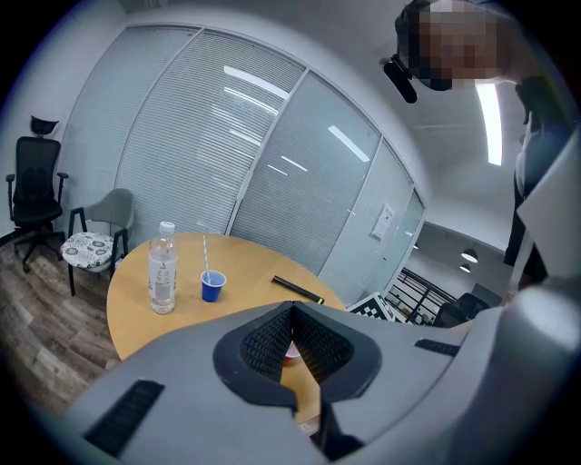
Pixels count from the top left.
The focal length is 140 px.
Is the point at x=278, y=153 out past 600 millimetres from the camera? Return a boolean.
True
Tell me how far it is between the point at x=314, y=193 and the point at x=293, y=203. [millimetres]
221
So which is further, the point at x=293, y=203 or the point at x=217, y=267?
point at x=293, y=203
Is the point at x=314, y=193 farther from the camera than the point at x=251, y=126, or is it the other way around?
point at x=314, y=193
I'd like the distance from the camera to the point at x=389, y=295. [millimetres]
2618
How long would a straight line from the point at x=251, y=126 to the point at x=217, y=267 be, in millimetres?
1022
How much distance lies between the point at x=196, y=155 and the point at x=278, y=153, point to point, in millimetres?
628
